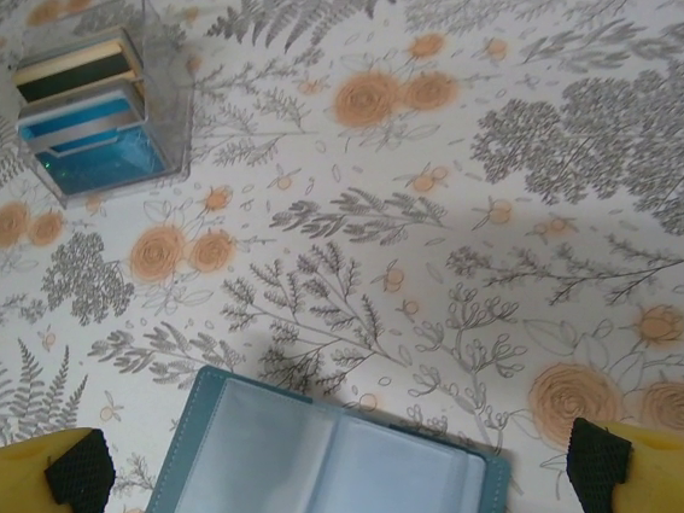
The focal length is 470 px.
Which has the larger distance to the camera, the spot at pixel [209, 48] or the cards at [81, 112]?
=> The spot at pixel [209, 48]
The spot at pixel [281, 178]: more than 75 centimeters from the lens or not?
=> No
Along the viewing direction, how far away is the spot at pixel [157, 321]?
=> ~29.2 centimeters
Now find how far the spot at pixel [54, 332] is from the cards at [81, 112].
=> ~14.6 centimeters
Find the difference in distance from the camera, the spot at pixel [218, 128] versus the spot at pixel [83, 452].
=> ~25.8 centimeters
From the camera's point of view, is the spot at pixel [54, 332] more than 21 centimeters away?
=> Yes
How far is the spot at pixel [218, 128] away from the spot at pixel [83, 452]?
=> ~29.1 centimeters
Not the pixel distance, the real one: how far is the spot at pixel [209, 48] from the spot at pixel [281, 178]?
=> ~14.9 centimeters
